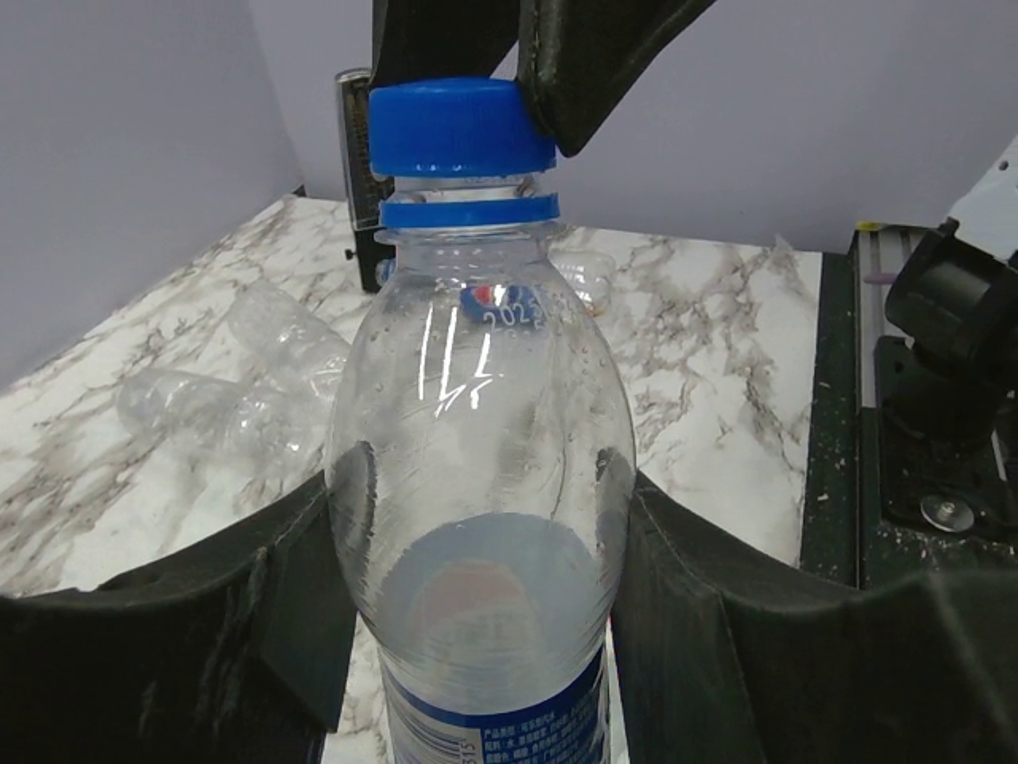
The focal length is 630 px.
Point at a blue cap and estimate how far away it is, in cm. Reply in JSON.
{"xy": [465, 126], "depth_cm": 8.6}
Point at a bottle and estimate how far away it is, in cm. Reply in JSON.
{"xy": [479, 452], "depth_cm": 9.3}
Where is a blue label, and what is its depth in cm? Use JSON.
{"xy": [563, 731], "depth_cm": 11.2}
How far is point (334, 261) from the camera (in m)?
0.724
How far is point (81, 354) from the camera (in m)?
0.623
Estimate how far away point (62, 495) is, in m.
0.477
